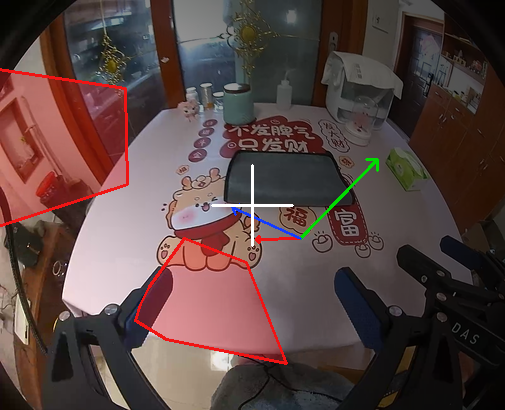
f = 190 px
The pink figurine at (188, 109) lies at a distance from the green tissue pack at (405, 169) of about 30.6 inches.
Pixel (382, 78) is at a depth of 18.0 inches.
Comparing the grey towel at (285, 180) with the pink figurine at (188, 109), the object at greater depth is the pink figurine.
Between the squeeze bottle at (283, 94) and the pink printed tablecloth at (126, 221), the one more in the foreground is the pink printed tablecloth.
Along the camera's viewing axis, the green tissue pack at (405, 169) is 17.1 inches out.
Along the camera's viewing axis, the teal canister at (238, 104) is 22.3 inches out.
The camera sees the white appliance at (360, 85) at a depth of 20.8 inches.
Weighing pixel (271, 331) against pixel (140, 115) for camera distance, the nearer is pixel (271, 331).
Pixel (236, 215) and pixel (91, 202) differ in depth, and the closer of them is pixel (236, 215).
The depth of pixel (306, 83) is 28.2 inches.
